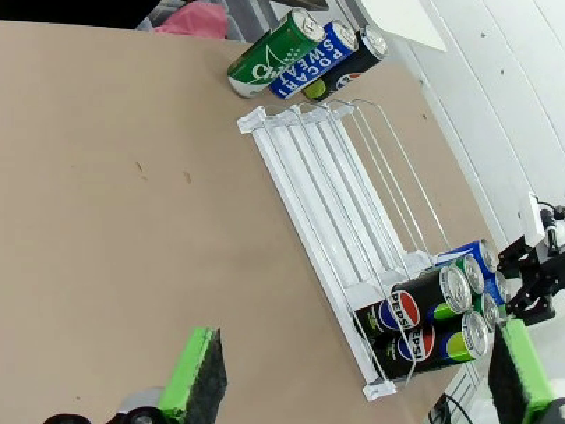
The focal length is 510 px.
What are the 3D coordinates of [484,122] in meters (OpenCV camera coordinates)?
(0.810, -0.352, 1.892)

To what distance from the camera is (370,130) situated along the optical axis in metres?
0.856

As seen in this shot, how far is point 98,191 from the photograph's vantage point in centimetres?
43.0

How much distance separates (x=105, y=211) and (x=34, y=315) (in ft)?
0.390

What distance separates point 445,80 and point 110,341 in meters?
1.873

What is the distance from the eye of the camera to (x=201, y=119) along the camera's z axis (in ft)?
1.855

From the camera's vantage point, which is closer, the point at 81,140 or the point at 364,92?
the point at 81,140

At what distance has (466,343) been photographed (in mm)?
515

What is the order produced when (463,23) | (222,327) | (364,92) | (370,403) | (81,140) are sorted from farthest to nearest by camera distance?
(463,23), (364,92), (370,403), (222,327), (81,140)

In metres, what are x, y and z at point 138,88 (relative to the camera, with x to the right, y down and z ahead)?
(-0.152, -0.129, 0.509)

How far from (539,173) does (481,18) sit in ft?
2.141

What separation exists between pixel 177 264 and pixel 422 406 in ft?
1.374

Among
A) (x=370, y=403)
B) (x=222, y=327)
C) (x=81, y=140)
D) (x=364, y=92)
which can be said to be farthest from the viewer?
(x=364, y=92)

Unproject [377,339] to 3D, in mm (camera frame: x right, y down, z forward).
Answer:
(114, 155, 592)

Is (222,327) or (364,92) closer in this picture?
(222,327)

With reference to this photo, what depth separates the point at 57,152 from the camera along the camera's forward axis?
0.413 m

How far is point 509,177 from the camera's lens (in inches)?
73.95

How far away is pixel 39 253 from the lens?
0.369 metres

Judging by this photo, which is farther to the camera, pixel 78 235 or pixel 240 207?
pixel 240 207

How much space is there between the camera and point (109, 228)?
1.397ft

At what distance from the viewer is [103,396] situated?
362mm

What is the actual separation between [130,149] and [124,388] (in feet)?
0.737

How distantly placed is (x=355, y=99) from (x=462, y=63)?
49.77 inches
